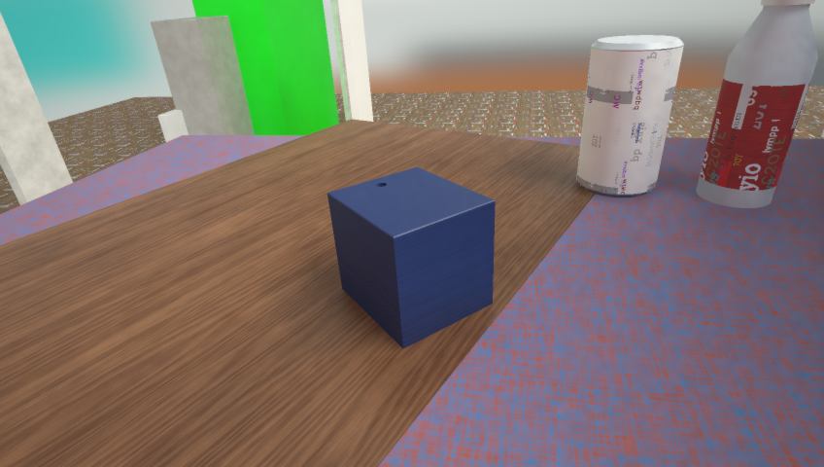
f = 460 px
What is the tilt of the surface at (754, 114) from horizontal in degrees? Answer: 90 degrees
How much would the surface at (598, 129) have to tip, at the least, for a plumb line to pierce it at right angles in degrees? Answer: 90 degrees
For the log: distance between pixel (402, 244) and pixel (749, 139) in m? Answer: 0.292 meters
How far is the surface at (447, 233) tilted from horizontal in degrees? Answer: 90 degrees
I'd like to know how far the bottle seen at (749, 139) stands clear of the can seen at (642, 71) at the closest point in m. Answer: 0.031 meters
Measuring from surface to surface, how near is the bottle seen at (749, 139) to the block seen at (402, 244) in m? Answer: 0.231 meters
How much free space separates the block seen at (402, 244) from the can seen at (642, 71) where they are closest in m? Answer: 0.174 meters
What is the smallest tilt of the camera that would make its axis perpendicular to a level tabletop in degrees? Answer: 62 degrees
